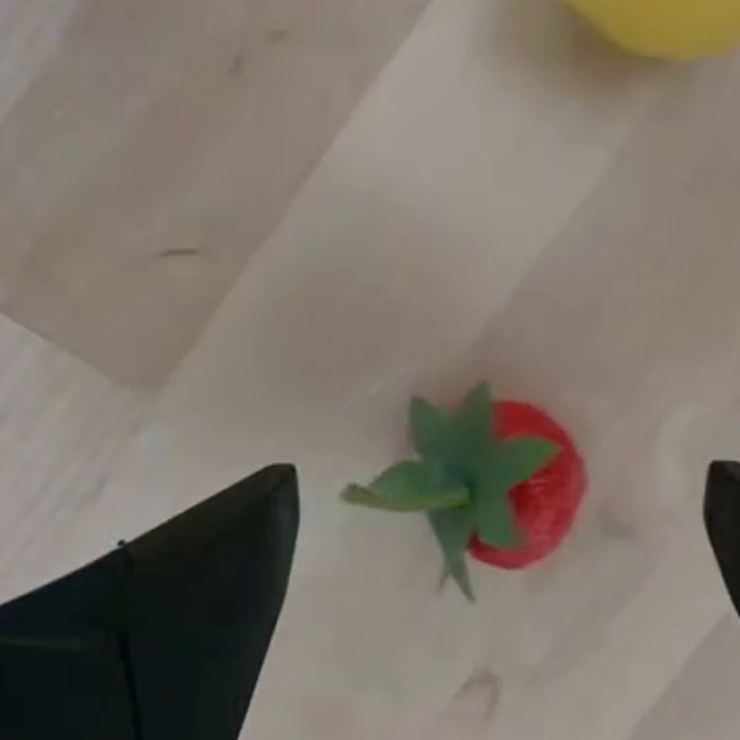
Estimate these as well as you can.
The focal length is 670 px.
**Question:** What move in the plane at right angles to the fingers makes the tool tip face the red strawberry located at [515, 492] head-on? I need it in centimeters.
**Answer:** 0.3 right, then 0.7 down

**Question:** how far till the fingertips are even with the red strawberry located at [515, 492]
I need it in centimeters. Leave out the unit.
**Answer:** 1.0

